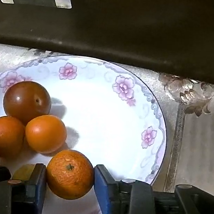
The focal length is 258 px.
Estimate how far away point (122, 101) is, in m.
0.230
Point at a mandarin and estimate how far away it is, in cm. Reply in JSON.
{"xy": [70, 174], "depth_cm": 13.1}
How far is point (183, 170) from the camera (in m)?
0.194
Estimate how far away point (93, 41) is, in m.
0.280
